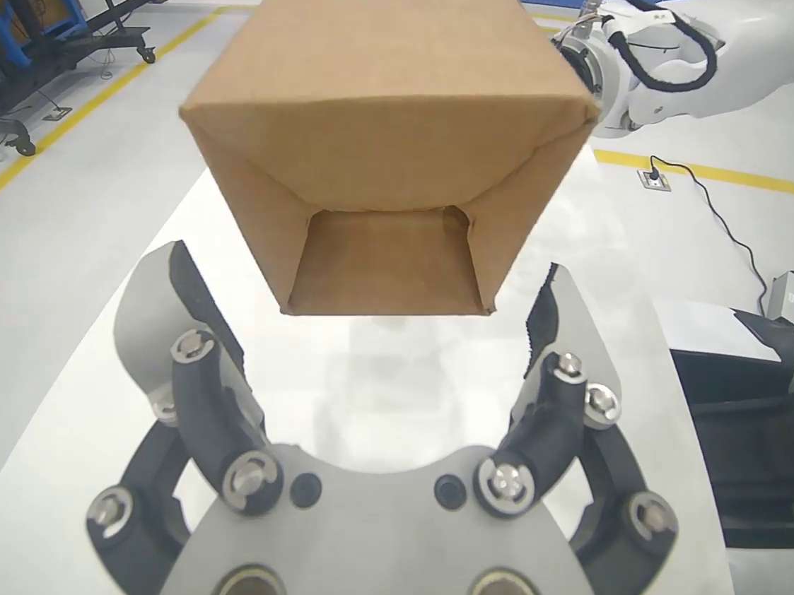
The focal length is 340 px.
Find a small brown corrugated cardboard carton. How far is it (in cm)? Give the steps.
Pixel: (387, 141)
Edges: (200, 149), (579, 149)
Size in the image = 579 - 200 = 379 px
Physical size ≈ 7.5 cm
Distance from the camera = focal length * physical size / size in the image = 340 * 7.5 / 379 = 6.7 cm
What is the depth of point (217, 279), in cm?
37.2
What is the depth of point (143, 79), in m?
1.91
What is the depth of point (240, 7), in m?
2.69
